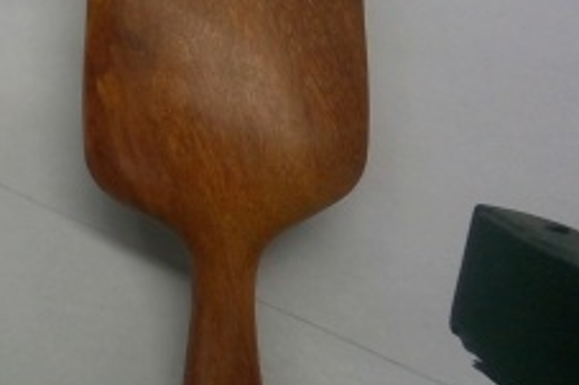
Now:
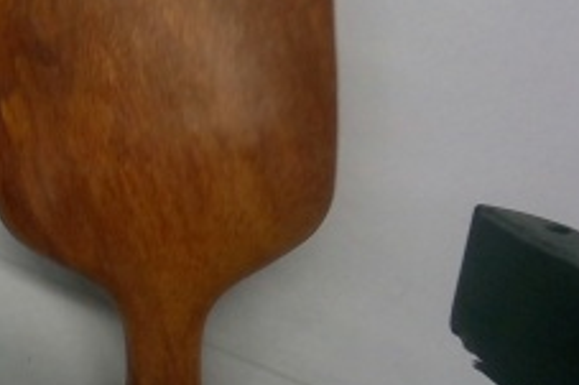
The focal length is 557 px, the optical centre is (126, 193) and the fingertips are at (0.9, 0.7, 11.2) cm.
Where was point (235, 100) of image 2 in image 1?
[285, 78]
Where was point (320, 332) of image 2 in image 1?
[356, 294]
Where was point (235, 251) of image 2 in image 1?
[285, 198]
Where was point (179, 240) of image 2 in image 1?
[240, 187]
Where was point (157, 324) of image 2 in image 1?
[220, 257]
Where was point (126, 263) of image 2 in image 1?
[195, 205]
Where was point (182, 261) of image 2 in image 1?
[242, 204]
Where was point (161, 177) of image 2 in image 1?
[226, 135]
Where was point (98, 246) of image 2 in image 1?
[173, 190]
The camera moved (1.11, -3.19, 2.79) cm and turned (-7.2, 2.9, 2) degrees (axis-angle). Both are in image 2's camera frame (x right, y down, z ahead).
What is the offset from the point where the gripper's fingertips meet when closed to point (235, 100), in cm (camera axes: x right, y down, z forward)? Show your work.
Same point in image 1: (285, 78)
Lens distortion: small
Without the rotation = (285, 78) rotated by (7.2, -2.9, -2) degrees = (254, 0)
Disparity in y = 0 − 100 = -100 px
Pixels from centre = 0 − 193 = -193 px
Depth = (focal length × move down − pixels from centre × move ahead) ÷ disparity = (557 × (-3.19) − (-193) × 2.79) ÷ (-100) = (-1776.83 − (-538.47)) ÷ (-100) = -1238.36 ÷ (-100) = 12.4 cm
Right of the camera = (x − centre x) × depth ÷ focal length = (235 − 126) × 12.4 ÷ 557 = 2.4 cm
Down from the camera = (y − centre y) × depth ÷ focal length = (100 − 193) × 12.4 ÷ 557 = -2.1 cm
Offset = (right, down, depth) − fingertips = (2.4, -2.1, 12.4) − (0.9, 0.7, 11.2) = (1.5, -2.8, 1.2) cm
Between the fingers? no
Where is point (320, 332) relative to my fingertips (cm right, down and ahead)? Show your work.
Same point in image 1: (356, 294)
Lens distortion: small
Without the rotation = (356, 294) rotated by (7.2, -2.9, -2) degrees = (323, 214)
Disparity in y = 214 − 332 = -118 px
Pixels from centre = 214 − 193 = 21 px
Depth = (focal length × move down − pixels from centre × move ahead) ÷ disparity = (557 × (-3.19) − 21 × 2.79) ÷ (-118) = (-1776.83 − 58.59) ÷ (-118) = -1835.42 ÷ (-118) = 15.6 cm
Right of the camera = (x − centre x) × depth ÷ focal length = (320 − 126) × 15.6 ÷ 557 = 5.4 cm
Down from the camera = (y − centre y) × depth ÷ focal length = (332 − 193) × 15.6 ÷ 557 = 3.9 cm
Offset = (right, down, depth) − fingertips = (5.4, 3.9, 15.6) − (0.9, 0.7, 11.2) = (4.5, 3.2, 4.4) cm
Between the fingers? no
